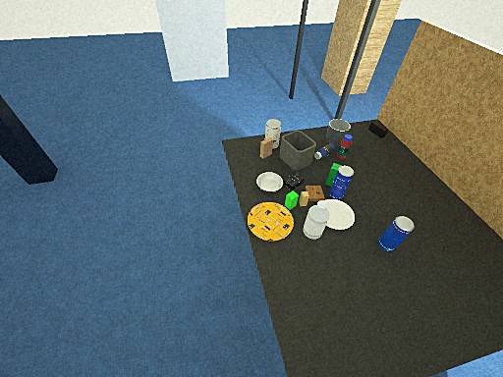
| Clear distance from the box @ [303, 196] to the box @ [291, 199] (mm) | 16 millimetres |
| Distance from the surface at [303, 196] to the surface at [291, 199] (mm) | 46 millimetres |
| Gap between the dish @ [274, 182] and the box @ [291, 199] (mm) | 55 millimetres |
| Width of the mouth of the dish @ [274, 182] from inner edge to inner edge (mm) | 94 millimetres |
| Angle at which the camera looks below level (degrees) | 48° |
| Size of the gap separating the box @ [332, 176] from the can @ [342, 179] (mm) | 12 millimetres |
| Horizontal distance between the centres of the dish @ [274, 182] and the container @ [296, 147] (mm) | 208 millimetres |
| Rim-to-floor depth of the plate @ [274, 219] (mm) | 10 millimetres |
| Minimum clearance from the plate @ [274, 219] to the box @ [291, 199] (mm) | 12 millimetres |
